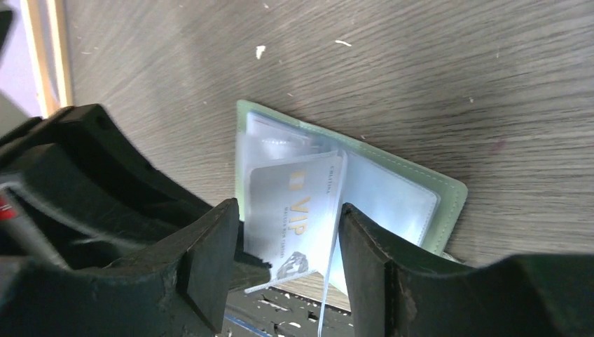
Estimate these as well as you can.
Aligning the TCP with the green cover at 446,186 requires a shift to the right.
